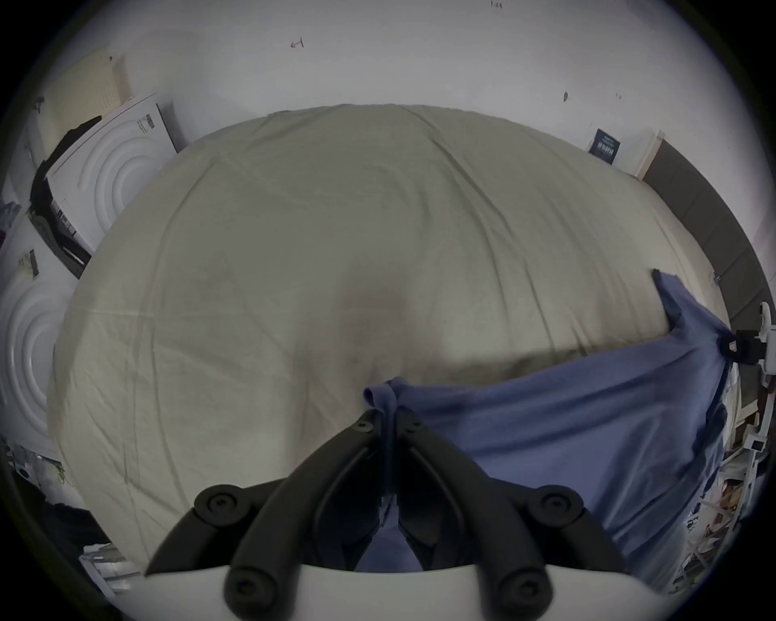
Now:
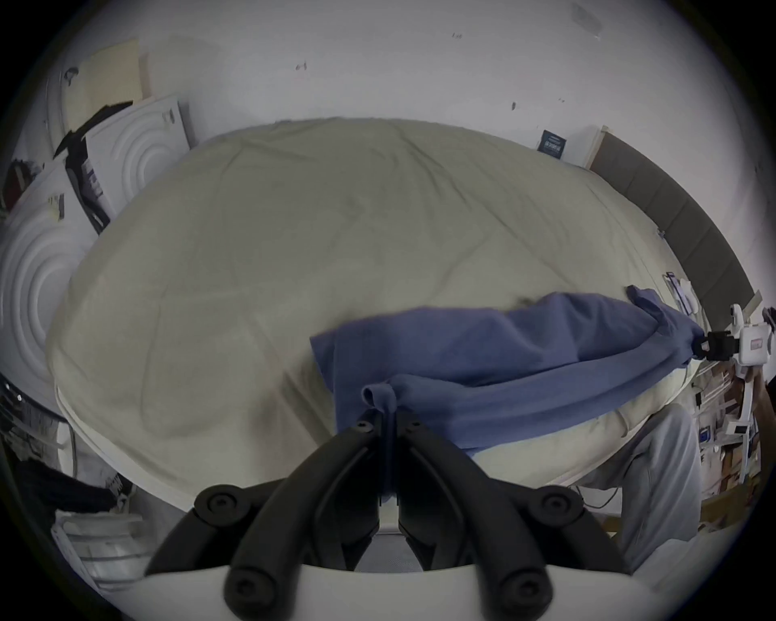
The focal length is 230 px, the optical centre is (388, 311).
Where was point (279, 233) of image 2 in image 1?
[217, 437]
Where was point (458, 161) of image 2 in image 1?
[520, 203]
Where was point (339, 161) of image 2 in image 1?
[319, 214]
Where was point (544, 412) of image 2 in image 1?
moved
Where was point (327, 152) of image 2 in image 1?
[306, 188]
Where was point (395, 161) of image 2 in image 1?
[417, 212]
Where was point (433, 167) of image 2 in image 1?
[484, 226]
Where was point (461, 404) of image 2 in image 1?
moved
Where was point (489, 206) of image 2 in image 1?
[571, 341]
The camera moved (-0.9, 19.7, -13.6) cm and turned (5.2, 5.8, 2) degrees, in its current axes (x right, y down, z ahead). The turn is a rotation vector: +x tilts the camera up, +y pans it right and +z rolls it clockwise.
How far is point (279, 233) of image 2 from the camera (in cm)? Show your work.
Same point in image 1: (217, 437)
Lens distortion: too large to triangulate
Estimated depth ~ 23.6 cm
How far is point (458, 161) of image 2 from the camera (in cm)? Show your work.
Same point in image 1: (520, 203)
Lens distortion: too large to triangulate
Estimated depth ~ 41.2 cm
